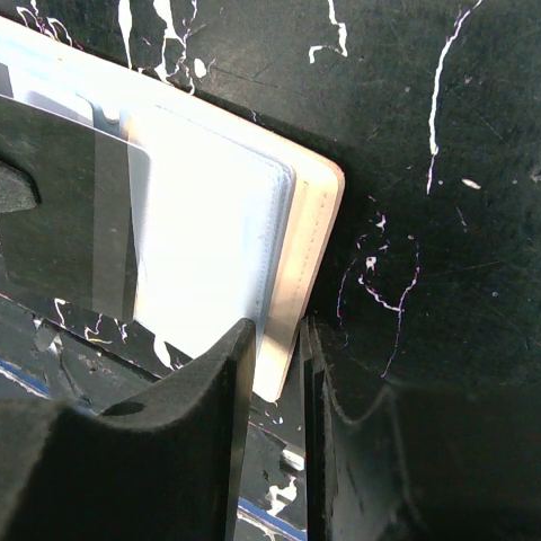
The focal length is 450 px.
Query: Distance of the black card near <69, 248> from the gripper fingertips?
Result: I estimate 84 millimeters.
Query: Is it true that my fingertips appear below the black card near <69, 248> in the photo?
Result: Yes.
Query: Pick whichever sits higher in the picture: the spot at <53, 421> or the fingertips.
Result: In the picture, the fingertips appear higher than the spot at <53, 421>.
